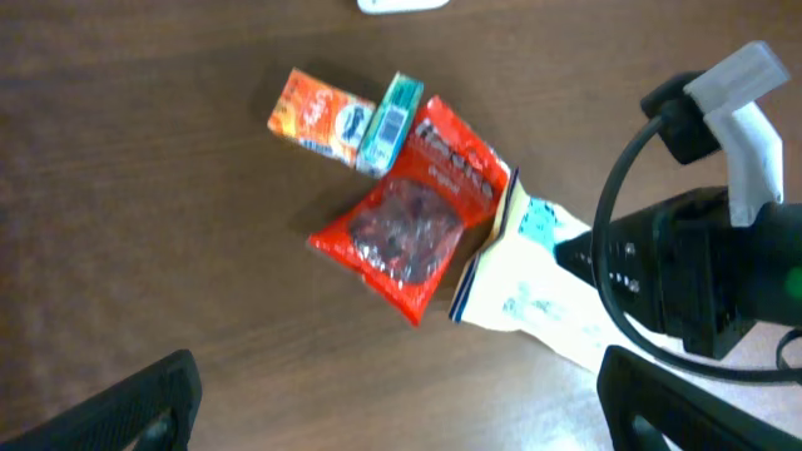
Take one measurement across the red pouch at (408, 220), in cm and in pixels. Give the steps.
True size ≈ 15.0 cm
Edges: (364, 279), (475, 135)
Apparent size = √((475 − 364)² + (279 − 135)²) = 182 px
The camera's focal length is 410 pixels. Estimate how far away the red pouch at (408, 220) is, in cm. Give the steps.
Distance from the camera = focal length × true size / apparent size = 410 × 15.0 / 182 = 33.8 cm
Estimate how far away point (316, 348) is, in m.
0.343
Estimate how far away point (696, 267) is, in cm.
18.5
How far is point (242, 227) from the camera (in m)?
0.339
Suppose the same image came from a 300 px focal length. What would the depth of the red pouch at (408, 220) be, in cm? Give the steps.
Distance from the camera = focal length × true size / apparent size = 300 × 15.0 / 182 = 24.7 cm
